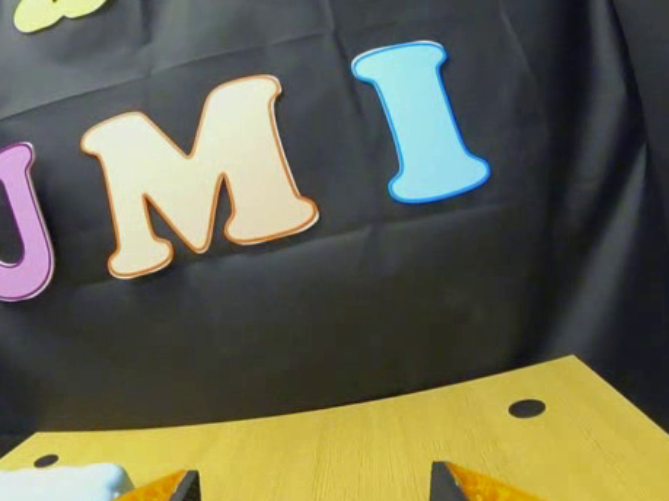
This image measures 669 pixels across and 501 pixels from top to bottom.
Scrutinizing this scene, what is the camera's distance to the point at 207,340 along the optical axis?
0.768 metres

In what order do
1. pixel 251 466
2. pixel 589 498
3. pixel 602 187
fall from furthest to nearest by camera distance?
pixel 602 187 > pixel 251 466 > pixel 589 498

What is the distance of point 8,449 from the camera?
77.2 centimetres

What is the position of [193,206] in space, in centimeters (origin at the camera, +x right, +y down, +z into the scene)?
(-23.6, -8.7, 74.9)

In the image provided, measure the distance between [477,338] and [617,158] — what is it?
46.0 centimetres

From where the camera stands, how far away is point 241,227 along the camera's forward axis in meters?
0.753

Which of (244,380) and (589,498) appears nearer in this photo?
(589,498)

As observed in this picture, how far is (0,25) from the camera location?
71.3 centimetres

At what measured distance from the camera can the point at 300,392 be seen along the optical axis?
2.571ft

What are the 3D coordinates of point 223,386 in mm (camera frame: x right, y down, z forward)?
(-198, 276, 780)

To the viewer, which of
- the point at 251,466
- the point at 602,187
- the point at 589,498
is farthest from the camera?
the point at 602,187

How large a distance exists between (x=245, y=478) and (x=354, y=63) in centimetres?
77.9

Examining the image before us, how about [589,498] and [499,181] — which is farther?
[499,181]

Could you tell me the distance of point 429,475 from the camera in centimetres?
53.3

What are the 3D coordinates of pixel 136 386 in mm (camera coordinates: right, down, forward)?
(-371, 287, 777)

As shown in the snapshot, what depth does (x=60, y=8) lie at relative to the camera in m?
0.723

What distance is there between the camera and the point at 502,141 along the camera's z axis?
0.733 m

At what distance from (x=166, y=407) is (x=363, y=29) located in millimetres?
861

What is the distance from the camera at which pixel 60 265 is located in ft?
2.446

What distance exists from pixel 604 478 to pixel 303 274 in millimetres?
567

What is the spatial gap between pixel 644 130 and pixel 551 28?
281mm

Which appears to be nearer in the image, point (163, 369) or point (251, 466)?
point (251, 466)

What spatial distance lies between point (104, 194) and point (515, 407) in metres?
0.800
